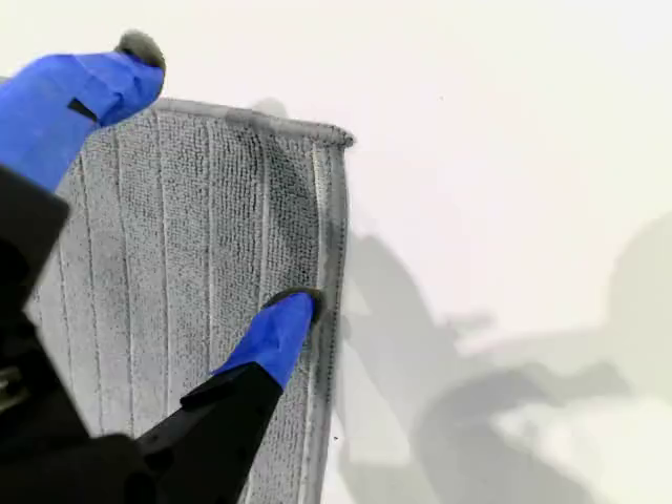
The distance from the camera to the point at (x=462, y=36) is 13 cm.
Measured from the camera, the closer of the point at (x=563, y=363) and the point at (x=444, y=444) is the point at (x=563, y=363).
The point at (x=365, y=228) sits 16 cm from the camera.
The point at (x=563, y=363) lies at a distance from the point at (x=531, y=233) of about 4 cm.
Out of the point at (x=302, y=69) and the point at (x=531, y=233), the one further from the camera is the point at (x=302, y=69).
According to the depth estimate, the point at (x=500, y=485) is 14 cm from the camera.
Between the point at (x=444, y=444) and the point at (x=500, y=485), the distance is 2 cm.
